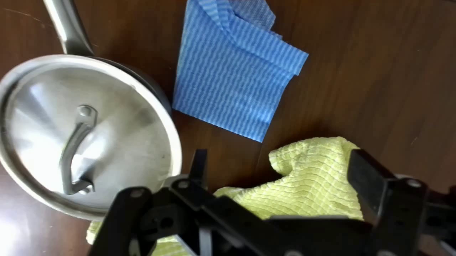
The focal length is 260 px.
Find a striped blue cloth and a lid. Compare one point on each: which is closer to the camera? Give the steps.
Striped blue cloth: pixel (232, 74), depth ~ 34.4 cm
Lid: pixel (117, 142), depth ~ 28.9 cm
Compare the depths: 28.9 < 34.4
Answer: lid
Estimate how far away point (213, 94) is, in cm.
35.0
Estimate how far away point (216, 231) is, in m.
0.09
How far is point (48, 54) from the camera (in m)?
0.33
